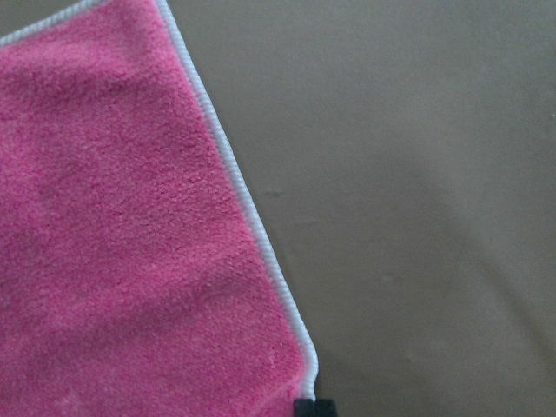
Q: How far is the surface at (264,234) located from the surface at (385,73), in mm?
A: 92
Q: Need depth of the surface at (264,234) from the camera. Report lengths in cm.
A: 19
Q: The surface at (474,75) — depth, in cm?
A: 18
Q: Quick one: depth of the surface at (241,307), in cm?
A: 19
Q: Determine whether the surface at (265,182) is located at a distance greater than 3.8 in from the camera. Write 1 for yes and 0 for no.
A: 1
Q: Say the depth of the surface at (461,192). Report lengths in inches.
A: 7
